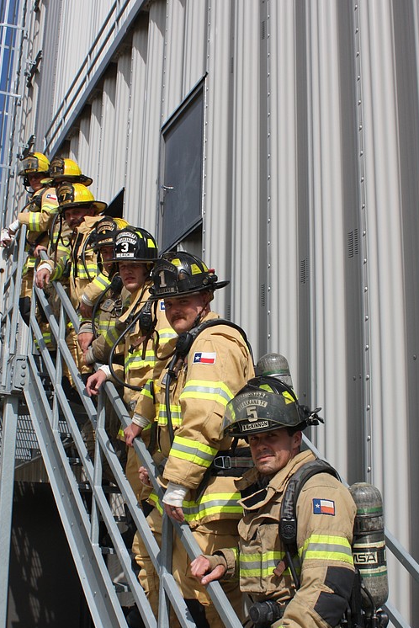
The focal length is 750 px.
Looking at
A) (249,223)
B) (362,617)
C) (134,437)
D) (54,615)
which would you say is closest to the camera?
(362,617)

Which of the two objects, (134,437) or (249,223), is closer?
(134,437)

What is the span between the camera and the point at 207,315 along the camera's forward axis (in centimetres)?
402

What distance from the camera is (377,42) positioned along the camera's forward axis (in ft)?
16.1

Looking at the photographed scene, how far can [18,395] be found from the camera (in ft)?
23.1

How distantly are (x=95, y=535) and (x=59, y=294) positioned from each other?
2208 millimetres

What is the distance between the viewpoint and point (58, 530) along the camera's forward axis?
947 cm

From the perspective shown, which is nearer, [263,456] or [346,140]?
[263,456]

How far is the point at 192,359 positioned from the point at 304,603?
1.33m

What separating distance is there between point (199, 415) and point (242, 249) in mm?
3027

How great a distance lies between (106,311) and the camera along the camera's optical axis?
5.51 meters

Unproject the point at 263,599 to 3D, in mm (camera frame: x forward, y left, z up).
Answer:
(2974, -223, -1166)

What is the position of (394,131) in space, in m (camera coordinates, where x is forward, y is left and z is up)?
(4.68, -1.11, 1.09)

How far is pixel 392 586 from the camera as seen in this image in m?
3.91

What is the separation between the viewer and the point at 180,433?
337cm

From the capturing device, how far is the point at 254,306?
5.88 metres

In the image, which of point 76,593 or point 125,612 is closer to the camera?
point 125,612

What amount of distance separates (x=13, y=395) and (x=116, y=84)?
5.20 m

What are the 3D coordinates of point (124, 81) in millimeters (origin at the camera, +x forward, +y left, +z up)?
(10114, 1116, 3035)

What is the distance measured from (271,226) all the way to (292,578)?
3366 mm

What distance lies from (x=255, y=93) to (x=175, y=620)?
434cm

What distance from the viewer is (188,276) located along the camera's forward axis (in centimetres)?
388

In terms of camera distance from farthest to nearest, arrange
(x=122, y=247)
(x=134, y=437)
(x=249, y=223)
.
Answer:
1. (x=249, y=223)
2. (x=122, y=247)
3. (x=134, y=437)
